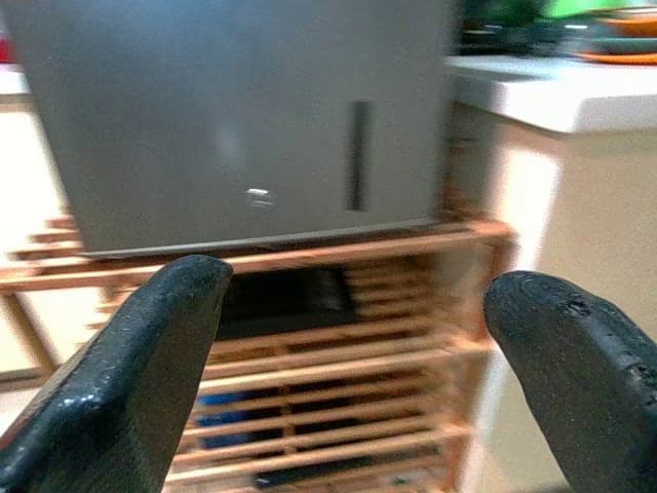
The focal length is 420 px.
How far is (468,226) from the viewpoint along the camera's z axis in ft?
1.609

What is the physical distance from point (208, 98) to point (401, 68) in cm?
17.3

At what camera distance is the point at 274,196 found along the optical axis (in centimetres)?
41.4

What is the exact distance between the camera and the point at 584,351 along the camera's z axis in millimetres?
69

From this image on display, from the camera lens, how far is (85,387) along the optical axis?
0.057m

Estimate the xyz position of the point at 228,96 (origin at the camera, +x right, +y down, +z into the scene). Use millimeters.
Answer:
(-89, -130, 370)

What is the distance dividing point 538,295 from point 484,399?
0.620 metres

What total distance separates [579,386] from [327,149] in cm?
34.5

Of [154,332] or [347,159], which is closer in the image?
[154,332]

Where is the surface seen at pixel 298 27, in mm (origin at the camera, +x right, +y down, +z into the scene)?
(-26, -179, 346)

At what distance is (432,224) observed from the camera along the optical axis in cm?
45.0

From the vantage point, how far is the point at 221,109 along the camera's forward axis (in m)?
0.375

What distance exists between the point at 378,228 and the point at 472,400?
37.9cm

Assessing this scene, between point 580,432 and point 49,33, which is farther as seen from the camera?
point 49,33

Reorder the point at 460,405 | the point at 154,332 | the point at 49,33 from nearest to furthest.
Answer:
the point at 154,332 < the point at 49,33 < the point at 460,405

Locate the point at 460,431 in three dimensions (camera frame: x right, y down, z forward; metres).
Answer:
(0.218, 0.315, 0.688)

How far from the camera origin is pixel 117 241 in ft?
1.388

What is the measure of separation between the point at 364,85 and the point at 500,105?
0.194 m

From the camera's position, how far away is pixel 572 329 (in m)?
0.072

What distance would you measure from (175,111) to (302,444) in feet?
2.039

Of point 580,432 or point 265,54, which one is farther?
point 265,54

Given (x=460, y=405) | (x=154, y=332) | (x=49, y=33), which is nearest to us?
(x=154, y=332)

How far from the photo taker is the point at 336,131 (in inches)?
15.25
